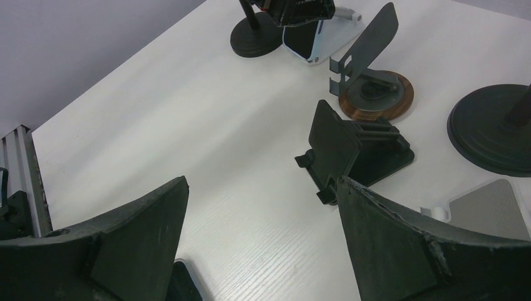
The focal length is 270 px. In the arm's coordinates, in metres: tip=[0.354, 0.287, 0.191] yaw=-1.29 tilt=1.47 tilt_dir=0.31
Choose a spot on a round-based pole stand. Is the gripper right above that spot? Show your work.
Round-based pole stand: at (489, 126)
Where the gripper would land: (306, 252)
Offset right in the image ≈ 0.211 m
Offset up in the image ≈ 0.114 m
Image right, in the arm's axes = (cos(yaw), sin(yaw)) = (cos(-1.29), sin(-1.29)) = (0.277, -0.961)
Image up, in the arm's axes = (-sin(yaw), cos(yaw)) = (0.961, 0.277)
Move = offset right · image right + offset up · image up = 0.211 · (0.277, -0.961) + 0.114 · (0.961, 0.277) = (0.168, -0.171) m
New position = tip + move = (0.354, 0.287) + (0.168, -0.171) = (0.522, 0.116) m
Length of the move = √(0.168² + (-0.171)²) = 0.240 m
Lined up (within 0.02 m)? 0.240 ≥ 0.02, so no
